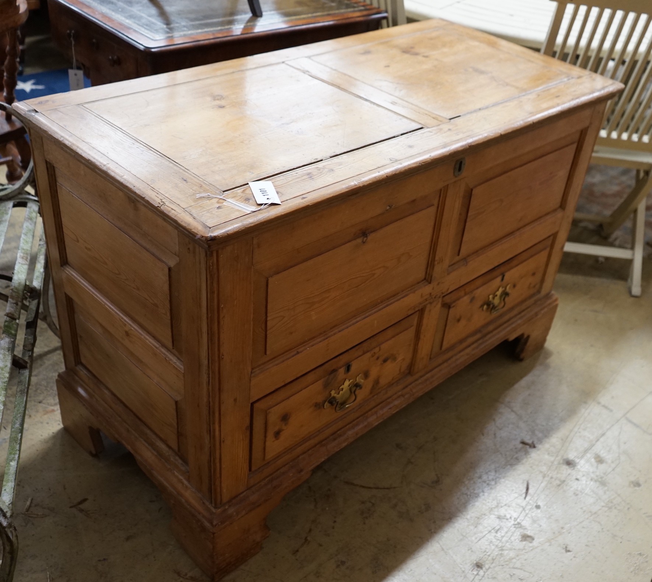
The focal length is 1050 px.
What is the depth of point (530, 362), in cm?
289.9
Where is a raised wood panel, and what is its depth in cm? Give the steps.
Position in the image: (251, 124)
Edges: (89, 109), (418, 124)
Size in the image = sqrt((418 - 89)^2 + (124 - 109)^2) = 329 px
Physical size ≈ 64.3 cm
Depth = focal length * physical size / size in the image = 1050 * 64.3 / 329 = 205.2 cm
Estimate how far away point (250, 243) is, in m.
1.824
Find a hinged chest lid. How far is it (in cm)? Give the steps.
Position in the image: (309, 116)
Edges: (36, 125), (615, 84)
Size in the image = sqrt((615 - 36)^2 + (125 - 84)^2) = 580 px
Physical size ≈ 116.4 cm
Depth = focal length * physical size / size in the image = 1050 * 116.4 / 580 = 210.7 cm
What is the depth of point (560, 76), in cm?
243.6
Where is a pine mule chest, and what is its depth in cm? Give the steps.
Position in the image: (308, 271)
Edges: (62, 394), (596, 75)
Size in the image = sqrt((596 - 62)^2 + (394 - 75)^2) = 622 px
Physical size ≈ 126.3 cm
Depth = focal length * physical size / size in the image = 1050 * 126.3 / 622 = 213.2 cm
